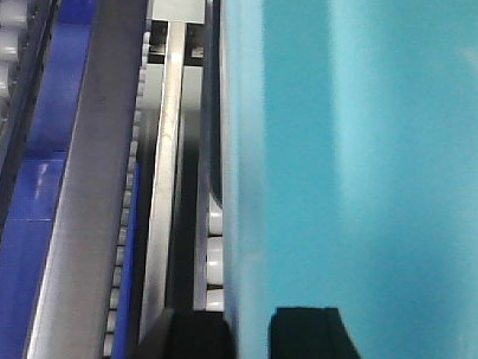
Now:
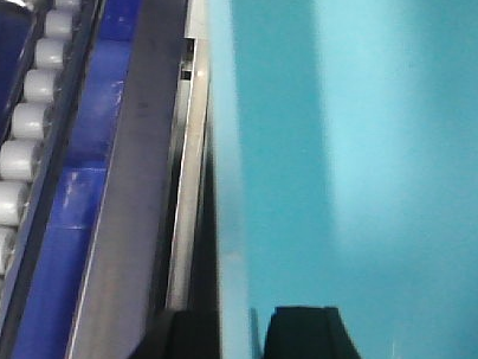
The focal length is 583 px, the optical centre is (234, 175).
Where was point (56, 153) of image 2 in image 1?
[12, 150]
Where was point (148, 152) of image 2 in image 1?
[108, 149]
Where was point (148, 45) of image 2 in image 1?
[107, 34]
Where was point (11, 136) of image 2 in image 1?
out of view
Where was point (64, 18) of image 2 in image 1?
[19, 6]
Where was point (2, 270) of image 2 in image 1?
out of view
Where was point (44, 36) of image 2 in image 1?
out of view
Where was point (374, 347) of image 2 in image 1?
out of view
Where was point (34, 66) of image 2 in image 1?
out of view
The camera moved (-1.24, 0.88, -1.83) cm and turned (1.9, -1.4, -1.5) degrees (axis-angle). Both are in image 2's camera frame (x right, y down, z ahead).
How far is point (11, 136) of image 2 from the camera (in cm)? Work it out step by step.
In image 1: out of view, so can't triangulate
Estimated depth ≈ 43.0 cm
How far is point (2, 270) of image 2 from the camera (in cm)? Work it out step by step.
In image 1: out of view, so can't triangulate
Estimated depth ≈ 36.8 cm
